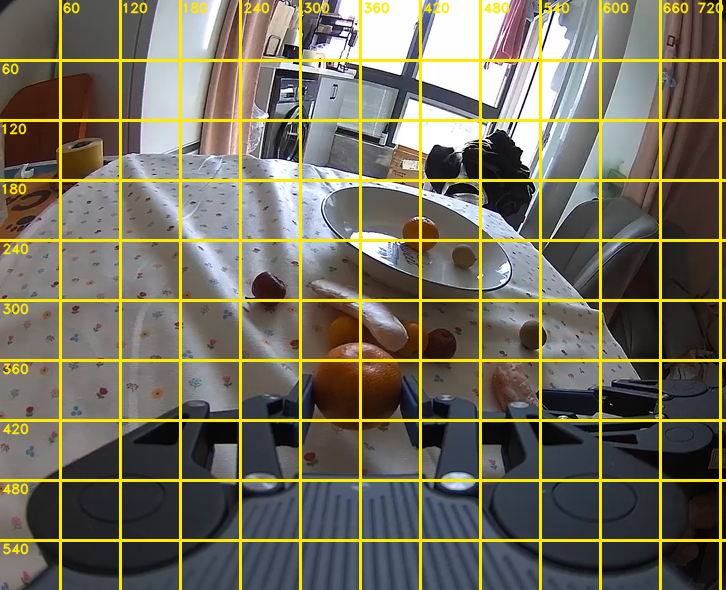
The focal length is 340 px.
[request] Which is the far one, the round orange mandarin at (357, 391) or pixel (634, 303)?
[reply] Pixel (634, 303).
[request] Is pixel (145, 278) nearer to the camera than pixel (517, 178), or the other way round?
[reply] Pixel (145, 278).
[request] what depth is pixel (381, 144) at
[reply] About 265.9 cm.
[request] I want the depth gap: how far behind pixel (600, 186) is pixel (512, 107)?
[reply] About 103.1 cm.
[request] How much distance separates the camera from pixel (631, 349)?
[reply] About 100.9 cm.
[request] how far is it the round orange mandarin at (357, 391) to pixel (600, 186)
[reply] About 151.5 cm.
